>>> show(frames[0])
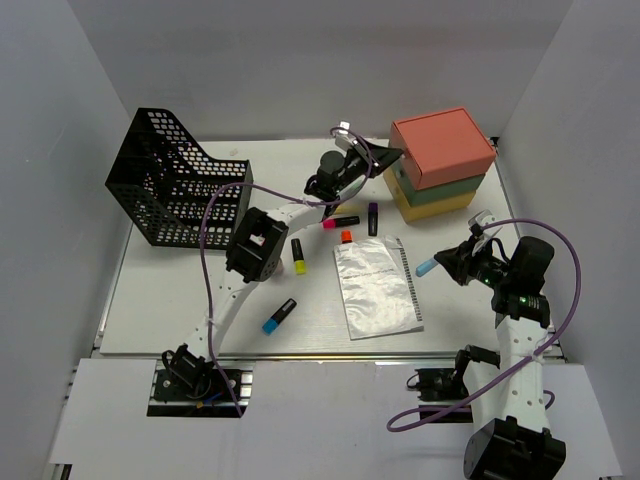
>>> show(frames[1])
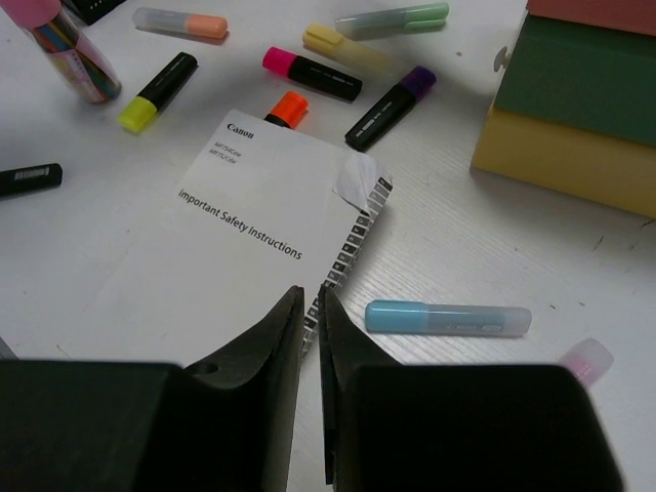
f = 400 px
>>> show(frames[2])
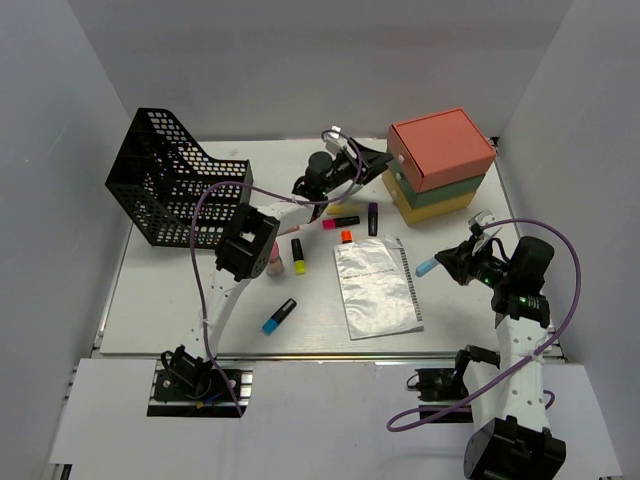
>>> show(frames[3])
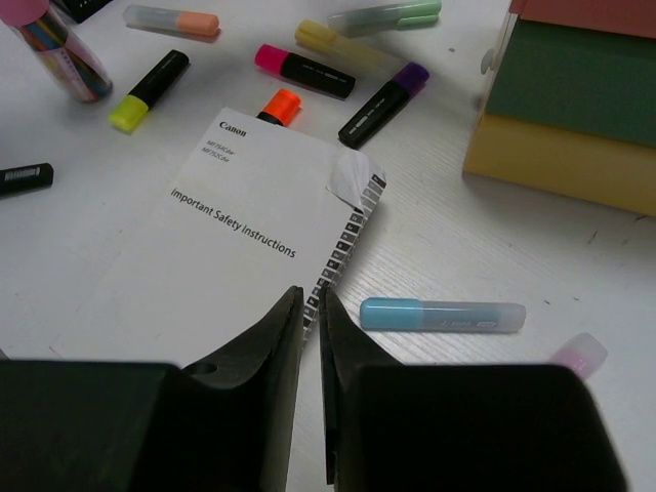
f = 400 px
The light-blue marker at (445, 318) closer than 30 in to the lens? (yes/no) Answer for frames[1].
Yes
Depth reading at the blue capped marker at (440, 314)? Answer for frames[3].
11.4 in
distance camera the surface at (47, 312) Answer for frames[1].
13.4 in
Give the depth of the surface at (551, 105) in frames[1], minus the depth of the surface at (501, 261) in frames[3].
-2.3 in
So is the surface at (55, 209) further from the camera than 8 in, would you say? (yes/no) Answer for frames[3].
Yes
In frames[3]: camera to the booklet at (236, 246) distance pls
12.8 in
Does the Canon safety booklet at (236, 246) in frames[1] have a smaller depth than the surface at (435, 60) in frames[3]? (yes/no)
Yes
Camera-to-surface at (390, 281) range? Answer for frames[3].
12.6 in
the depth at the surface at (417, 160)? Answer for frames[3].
14.2 in
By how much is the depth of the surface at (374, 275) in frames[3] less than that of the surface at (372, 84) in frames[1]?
3.0 in
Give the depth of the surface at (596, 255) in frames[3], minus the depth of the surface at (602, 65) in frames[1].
3.4 in
